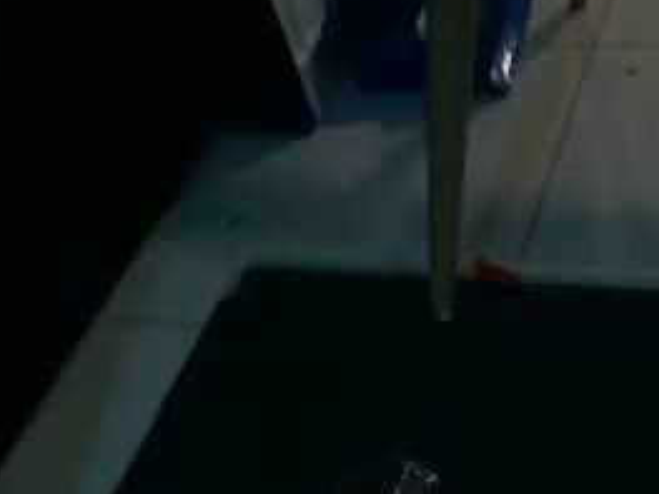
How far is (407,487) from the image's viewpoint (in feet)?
0.317

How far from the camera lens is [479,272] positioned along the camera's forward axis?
122.6cm

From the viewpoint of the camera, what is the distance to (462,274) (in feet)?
4.029

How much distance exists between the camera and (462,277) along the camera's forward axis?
1.228 m

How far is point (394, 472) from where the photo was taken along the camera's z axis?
10.0cm
